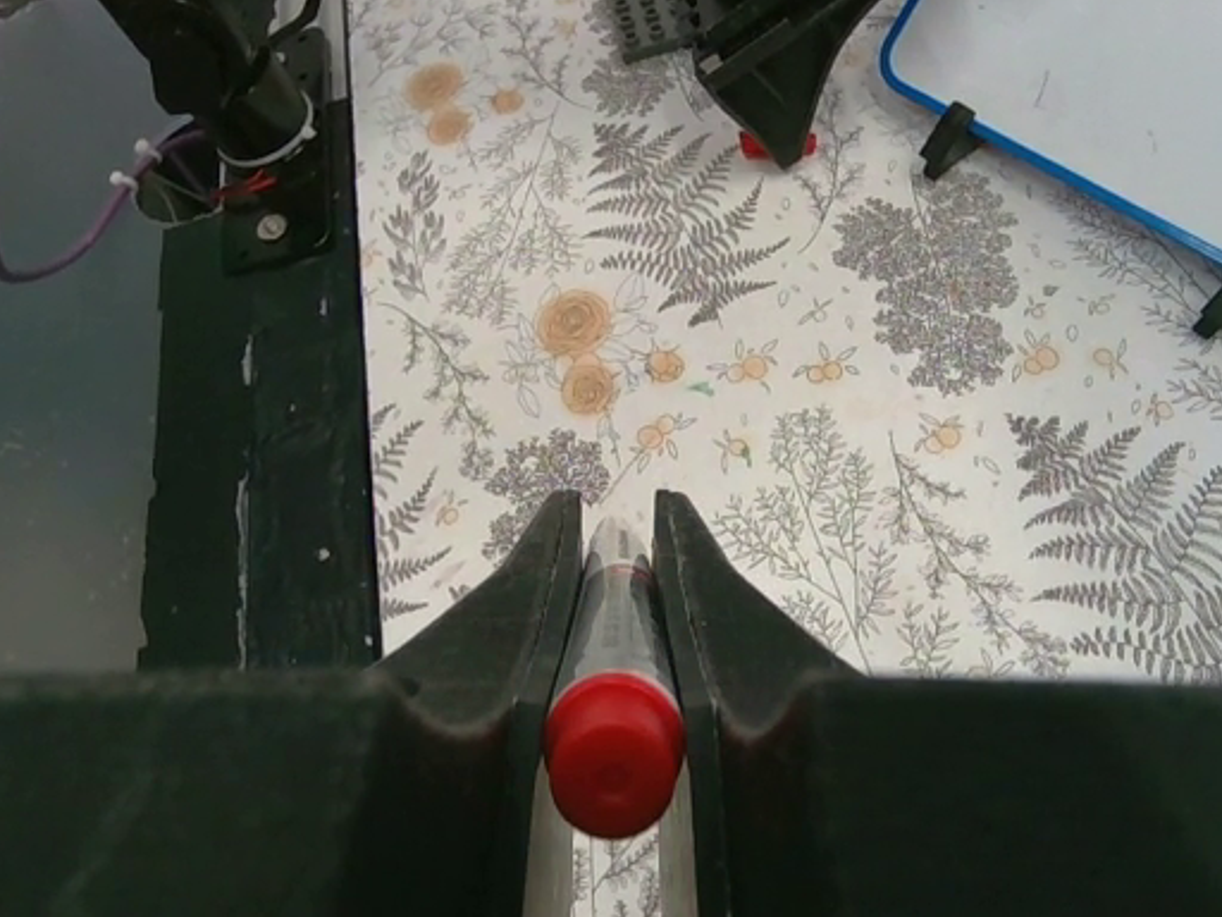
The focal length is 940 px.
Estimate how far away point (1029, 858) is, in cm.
3.1
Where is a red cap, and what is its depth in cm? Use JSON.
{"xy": [612, 729], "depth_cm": 6.9}
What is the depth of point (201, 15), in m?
0.469
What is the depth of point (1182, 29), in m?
0.411
